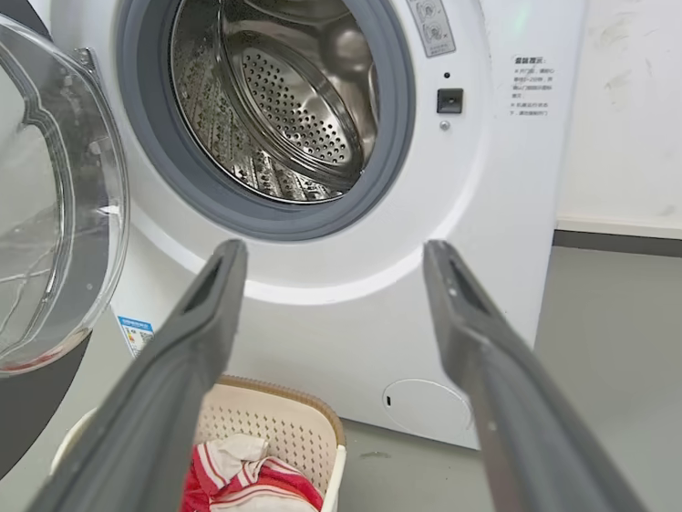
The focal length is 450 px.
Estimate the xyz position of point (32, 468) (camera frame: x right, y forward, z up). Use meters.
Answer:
(-0.456, 0.660, -0.314)

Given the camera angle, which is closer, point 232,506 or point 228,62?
point 232,506

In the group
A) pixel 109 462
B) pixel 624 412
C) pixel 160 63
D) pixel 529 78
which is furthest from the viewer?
pixel 624 412

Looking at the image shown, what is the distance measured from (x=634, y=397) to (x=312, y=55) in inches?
30.11

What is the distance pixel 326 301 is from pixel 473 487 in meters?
0.315

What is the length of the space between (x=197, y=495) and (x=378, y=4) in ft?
1.906

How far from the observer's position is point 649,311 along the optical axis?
849 mm

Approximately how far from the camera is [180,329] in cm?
8.4

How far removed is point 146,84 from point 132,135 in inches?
2.59

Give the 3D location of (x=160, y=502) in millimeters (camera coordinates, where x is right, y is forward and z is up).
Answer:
(-26, 66, -36)

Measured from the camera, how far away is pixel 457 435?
615mm

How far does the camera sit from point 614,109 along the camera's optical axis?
0.864m

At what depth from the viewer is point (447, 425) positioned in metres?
0.609

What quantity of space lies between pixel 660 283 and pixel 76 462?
1085 mm

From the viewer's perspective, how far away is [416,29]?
374 mm

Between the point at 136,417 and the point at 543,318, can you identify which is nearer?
the point at 136,417

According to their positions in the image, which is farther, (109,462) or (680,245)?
(680,245)

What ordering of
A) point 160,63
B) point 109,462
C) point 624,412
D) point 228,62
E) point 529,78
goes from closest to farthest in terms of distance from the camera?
point 109,462, point 529,78, point 160,63, point 624,412, point 228,62

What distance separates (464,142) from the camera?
16.21 inches

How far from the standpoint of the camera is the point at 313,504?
0.553m

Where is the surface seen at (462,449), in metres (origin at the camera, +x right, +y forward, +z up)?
(0.169, 0.650, -0.269)

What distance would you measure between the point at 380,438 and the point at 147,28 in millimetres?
615

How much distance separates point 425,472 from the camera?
0.629 metres
